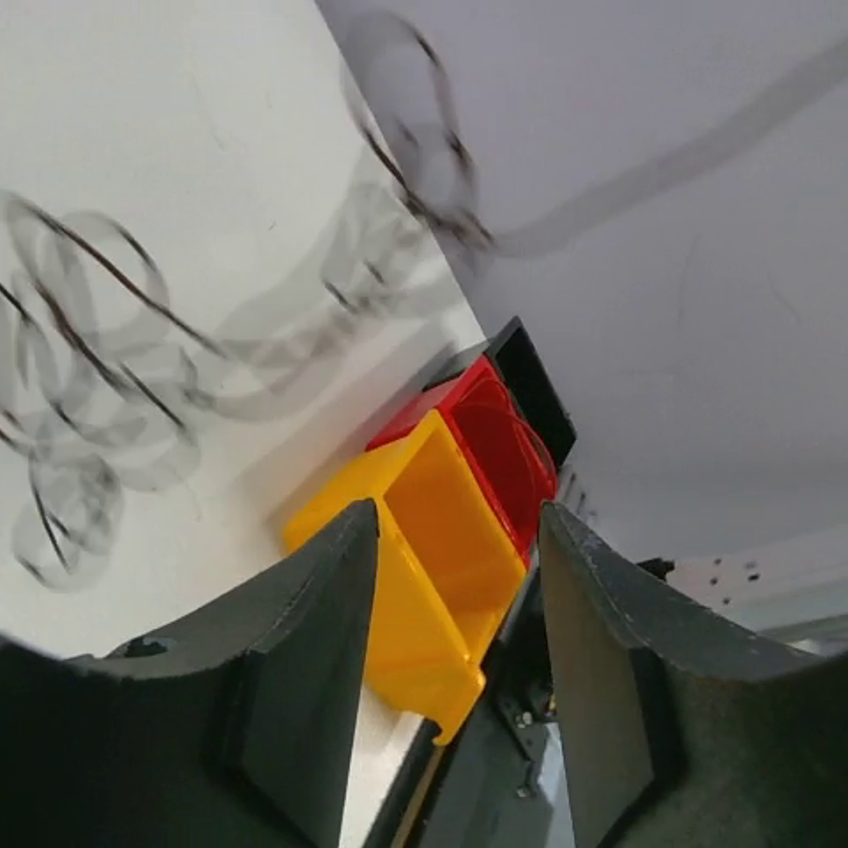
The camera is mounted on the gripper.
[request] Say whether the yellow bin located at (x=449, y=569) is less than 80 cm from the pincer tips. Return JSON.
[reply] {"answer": true}
